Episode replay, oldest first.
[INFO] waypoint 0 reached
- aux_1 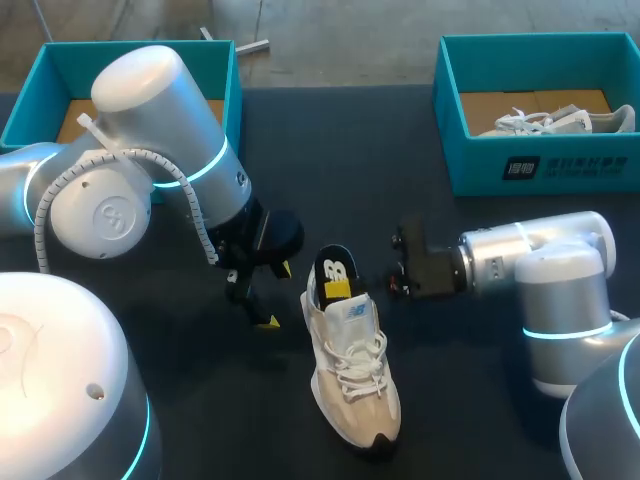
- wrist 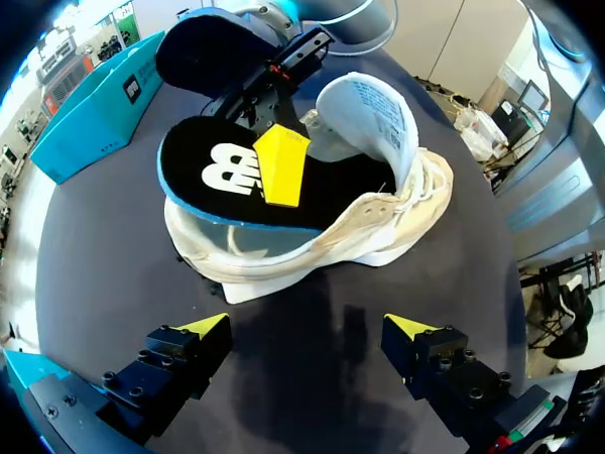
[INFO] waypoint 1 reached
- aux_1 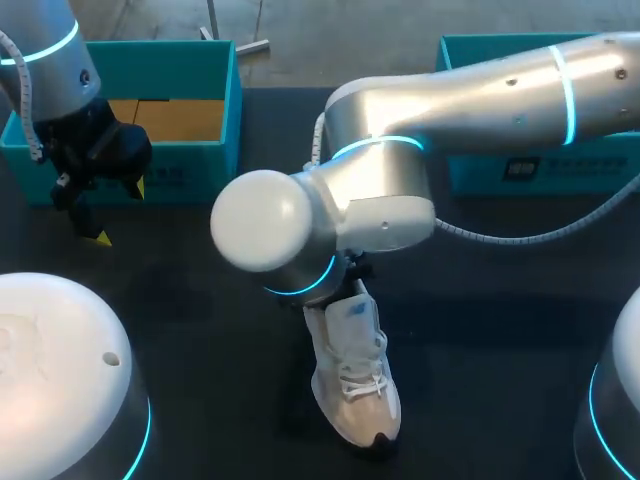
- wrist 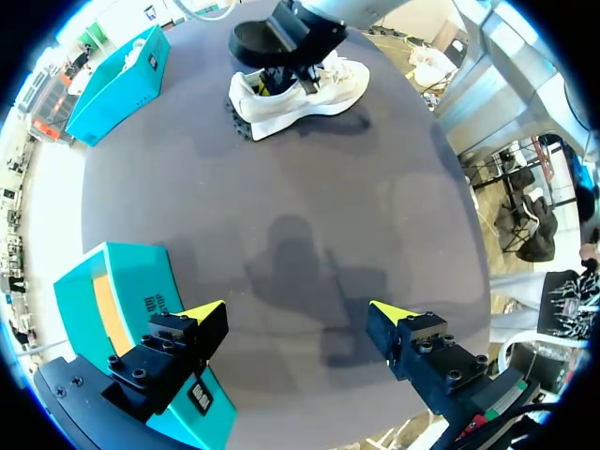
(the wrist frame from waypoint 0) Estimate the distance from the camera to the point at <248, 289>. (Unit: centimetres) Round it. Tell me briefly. Somewhere near 19 centimetres.
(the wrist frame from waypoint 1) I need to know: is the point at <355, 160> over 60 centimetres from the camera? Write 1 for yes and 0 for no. 0
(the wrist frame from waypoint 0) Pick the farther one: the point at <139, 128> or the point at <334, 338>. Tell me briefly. The point at <139, 128> lies farther out.
